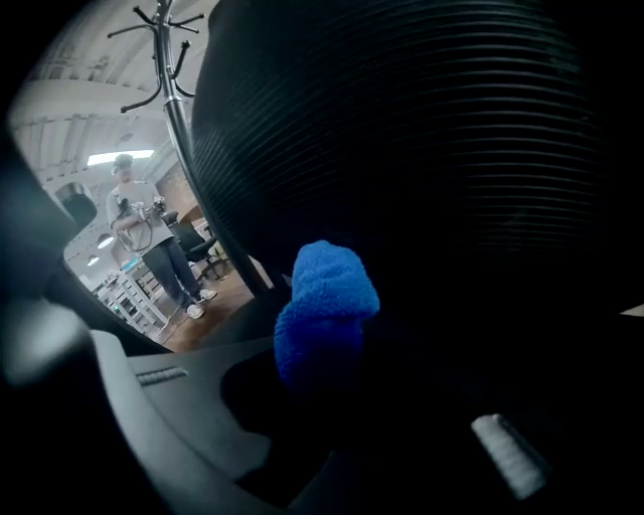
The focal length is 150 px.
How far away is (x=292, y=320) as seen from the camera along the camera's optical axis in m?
0.080

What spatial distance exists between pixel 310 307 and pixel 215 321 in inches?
54.11

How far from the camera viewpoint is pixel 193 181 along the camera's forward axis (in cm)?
25.7

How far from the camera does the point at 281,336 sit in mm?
80

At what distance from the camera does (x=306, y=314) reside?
8.0cm

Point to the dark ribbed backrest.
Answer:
(423,132)

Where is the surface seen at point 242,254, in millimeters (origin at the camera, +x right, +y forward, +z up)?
(-208, 364, 3)

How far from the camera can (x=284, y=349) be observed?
7.8 centimetres

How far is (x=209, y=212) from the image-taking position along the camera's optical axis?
293 millimetres

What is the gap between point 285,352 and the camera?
77mm

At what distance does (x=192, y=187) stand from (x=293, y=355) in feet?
1.299

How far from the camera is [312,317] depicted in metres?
0.080

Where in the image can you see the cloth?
(324, 307)

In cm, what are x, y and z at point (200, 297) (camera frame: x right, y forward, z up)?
(-141.2, 145.0, -47.6)
